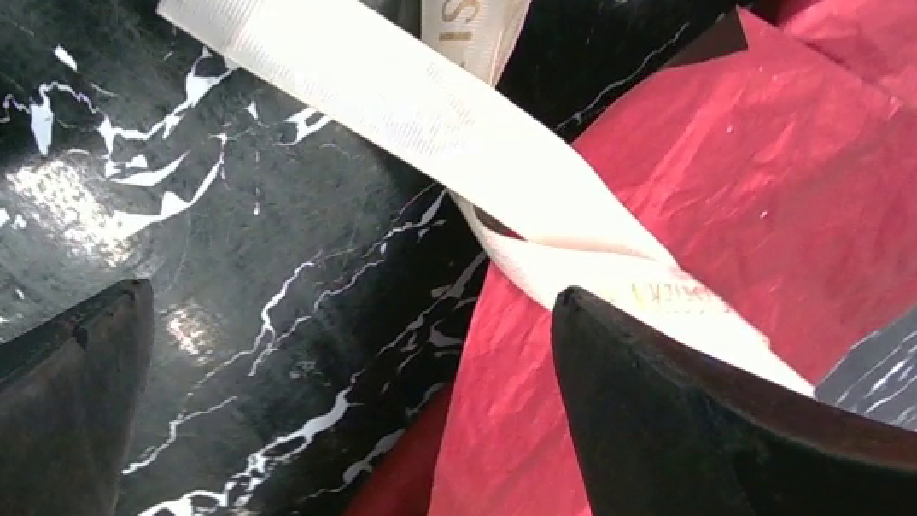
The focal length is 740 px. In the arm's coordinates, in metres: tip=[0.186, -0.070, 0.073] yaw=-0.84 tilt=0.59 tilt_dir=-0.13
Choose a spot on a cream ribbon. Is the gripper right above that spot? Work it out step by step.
Cream ribbon: at (405, 89)
Going straight down, the gripper lands at: (247, 184)
Offset right in the picture: about 0.032 m
Offset up in the picture: about 0.029 m
Picture right, in the arm's axes = (cos(yaw), sin(yaw)) = (cos(-0.84), sin(-0.84)) = (0.667, -0.745)
Picture up, in the arm's axes = (-sin(yaw), cos(yaw)) = (0.745, 0.667)
Move = offset right * picture right + offset up * picture up = 0.032 * (0.667, -0.745) + 0.029 * (0.745, 0.667) = (0.043, -0.004) m
Target = tip + move = (0.186, -0.070) + (0.043, -0.004) = (0.229, -0.074) m
Distance to move = sqrt(0.043^2 + (-0.004)^2) = 0.043 m
Lined up (within 0.02 m)? 0.043 >= 0.02, so no
